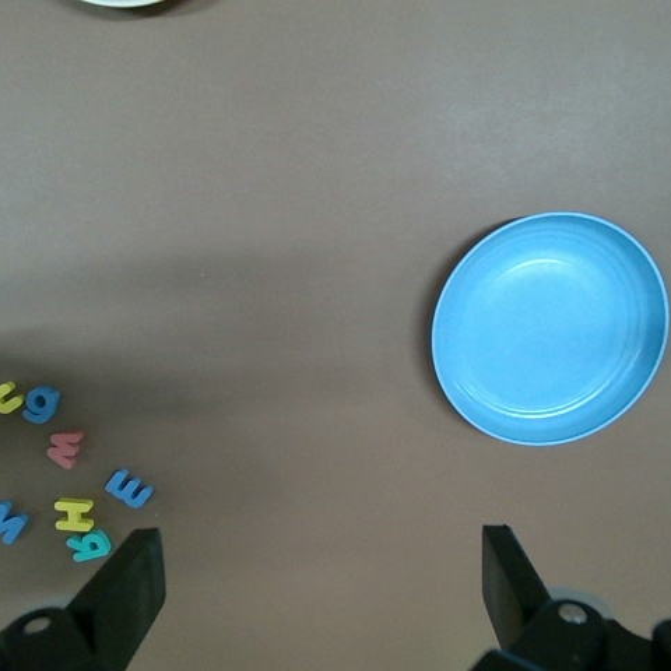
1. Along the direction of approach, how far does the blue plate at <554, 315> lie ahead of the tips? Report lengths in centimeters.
30.2 cm
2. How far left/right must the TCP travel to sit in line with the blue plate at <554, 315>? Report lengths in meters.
right by 0.180 m
